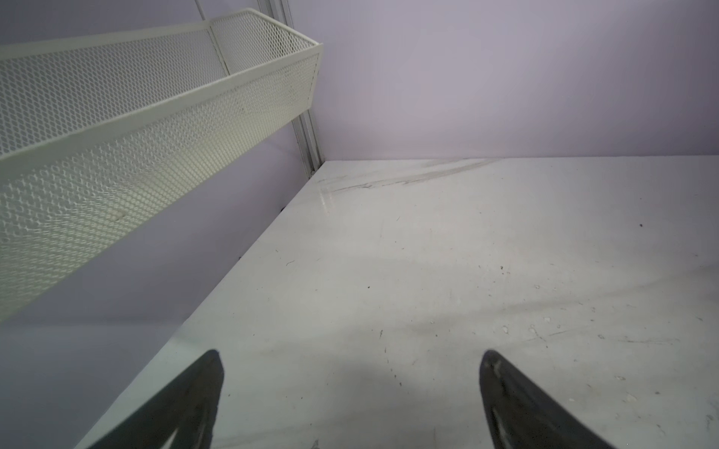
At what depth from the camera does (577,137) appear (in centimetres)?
38.2

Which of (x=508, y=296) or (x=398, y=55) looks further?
(x=398, y=55)

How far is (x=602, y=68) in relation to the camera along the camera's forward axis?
0.33 m

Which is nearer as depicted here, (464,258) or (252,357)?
(252,357)

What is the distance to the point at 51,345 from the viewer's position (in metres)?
0.20

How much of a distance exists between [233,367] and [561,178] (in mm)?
420

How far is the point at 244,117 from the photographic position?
7.57 inches

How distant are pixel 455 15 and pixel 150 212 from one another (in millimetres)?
415

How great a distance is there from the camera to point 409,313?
226mm

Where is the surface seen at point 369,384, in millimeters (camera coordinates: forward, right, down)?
(188, 7, 110)

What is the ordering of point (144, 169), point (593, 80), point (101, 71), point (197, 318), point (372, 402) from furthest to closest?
point (593, 80), point (197, 318), point (101, 71), point (372, 402), point (144, 169)

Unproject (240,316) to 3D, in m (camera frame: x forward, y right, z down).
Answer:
(0.256, -0.121, 0.087)

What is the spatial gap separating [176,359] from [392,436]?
7.93 inches

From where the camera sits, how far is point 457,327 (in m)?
0.21

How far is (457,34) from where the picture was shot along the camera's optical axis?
357 mm

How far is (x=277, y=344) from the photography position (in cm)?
22.6

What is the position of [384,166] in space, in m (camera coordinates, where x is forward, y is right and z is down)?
(0.452, 0.043, -0.097)

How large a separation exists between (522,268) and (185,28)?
0.41m

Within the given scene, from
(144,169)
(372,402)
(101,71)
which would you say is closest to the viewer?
(144,169)

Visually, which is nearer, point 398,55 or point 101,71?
point 101,71

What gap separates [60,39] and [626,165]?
0.58 metres

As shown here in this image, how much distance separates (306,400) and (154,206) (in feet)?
0.53

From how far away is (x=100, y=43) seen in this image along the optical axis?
0.20 metres
